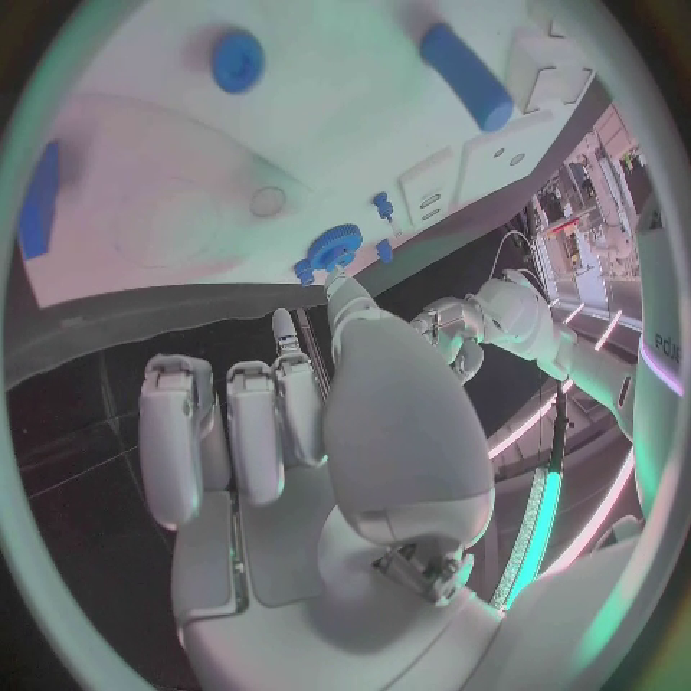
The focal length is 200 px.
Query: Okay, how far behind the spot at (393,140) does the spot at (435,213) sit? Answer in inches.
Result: ~4.8 in.
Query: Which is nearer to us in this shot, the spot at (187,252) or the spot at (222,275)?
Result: The spot at (187,252).
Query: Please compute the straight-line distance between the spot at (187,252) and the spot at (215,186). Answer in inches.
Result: ~2.0 in.
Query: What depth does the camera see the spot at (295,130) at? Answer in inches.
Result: ~2.7 in.
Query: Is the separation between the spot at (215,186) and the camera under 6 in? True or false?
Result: True.
